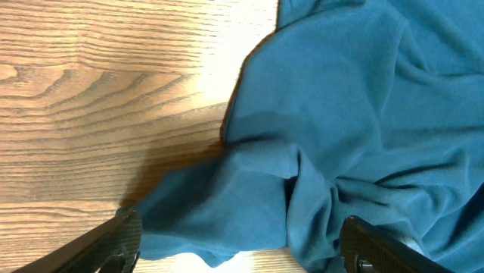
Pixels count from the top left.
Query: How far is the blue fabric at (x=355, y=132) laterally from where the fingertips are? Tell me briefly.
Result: 11.9cm right or so.
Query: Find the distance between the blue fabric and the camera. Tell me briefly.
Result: 25.7cm.
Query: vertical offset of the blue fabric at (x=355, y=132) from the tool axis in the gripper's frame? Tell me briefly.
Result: The gripper should go 3.6cm down.
